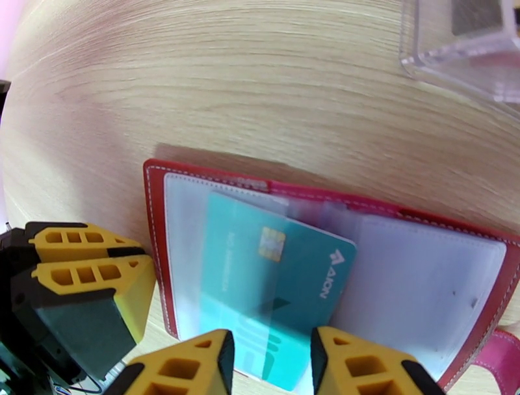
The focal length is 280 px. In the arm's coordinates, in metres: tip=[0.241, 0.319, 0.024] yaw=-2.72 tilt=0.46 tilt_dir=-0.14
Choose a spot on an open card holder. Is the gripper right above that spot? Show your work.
Open card holder: pixel (166, 260)
Spot straight below the gripper: (282, 328)
Gap right in the picture ≈ -0.060 m
Gap up in the picture ≈ 0.015 m
Picture right, in the arm's axes = (cos(yaw), sin(yaw)) = (cos(-2.72), sin(-2.72)) = (-0.912, -0.409)
Picture up, in the arm's axes = (-sin(yaw), cos(yaw)) = (0.409, -0.912)
Move = gap right × picture right + gap up × picture up = -0.060 × (-0.912, -0.409) + 0.015 × (0.409, -0.912) = (0.061, 0.011) m
New position = tip + move = (0.241, 0.319) + (0.061, 0.011) = (0.302, 0.330) m
Length of the move = √(0.061² + 0.011²) = 0.062 m
Lined up (within 0.02 m)? 0.062 ≥ 0.02, so no
